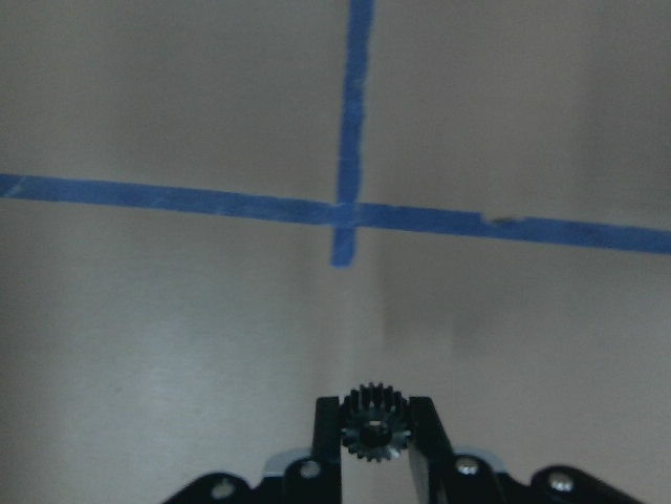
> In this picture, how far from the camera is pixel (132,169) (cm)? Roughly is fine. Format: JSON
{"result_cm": 20}
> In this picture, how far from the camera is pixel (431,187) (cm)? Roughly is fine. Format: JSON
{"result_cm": 20}
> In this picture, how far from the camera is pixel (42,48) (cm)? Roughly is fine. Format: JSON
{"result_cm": 20}
